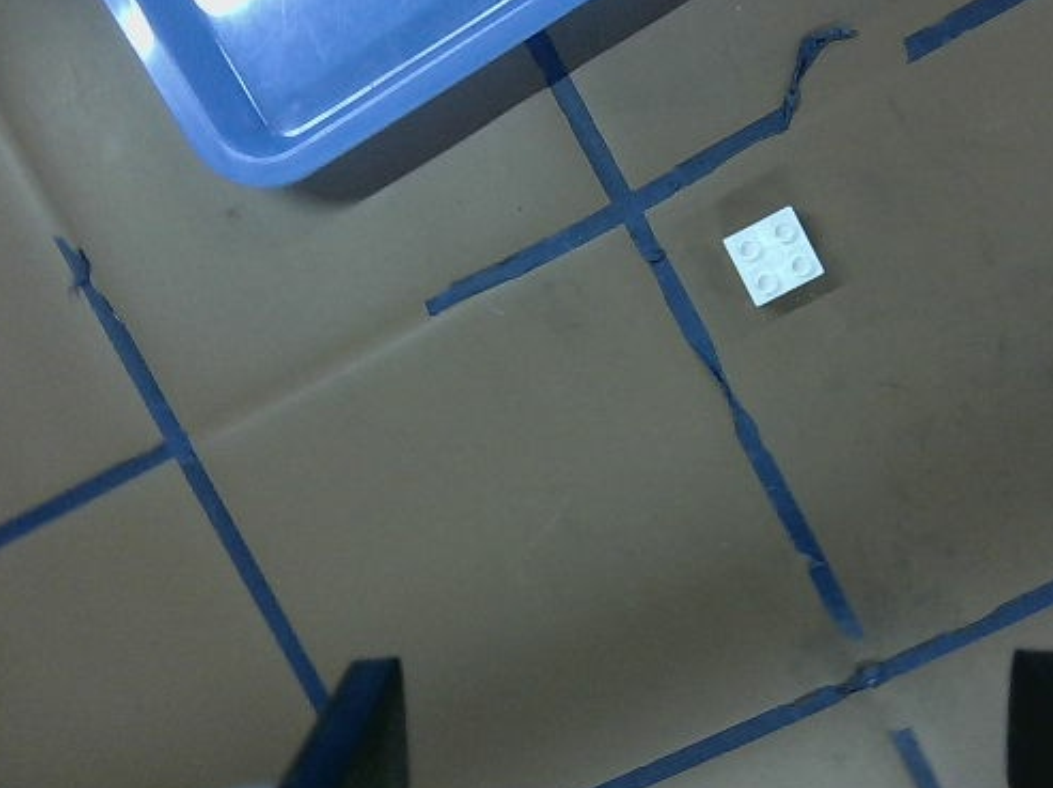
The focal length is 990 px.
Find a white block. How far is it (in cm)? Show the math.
Position in the image: (774, 255)
Edge pixels: (756, 222), (790, 289)
Span in pixels = √((790 - 756)² + (289 - 222)²) = 75 px
True span ≈ 3.1 cm
Distance from the camera = focal length × true span / span in pixels = 990 × 3.1 / 75 = 40.9 cm
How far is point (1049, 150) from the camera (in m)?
0.414
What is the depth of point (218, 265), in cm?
45.4
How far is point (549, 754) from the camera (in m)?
0.462
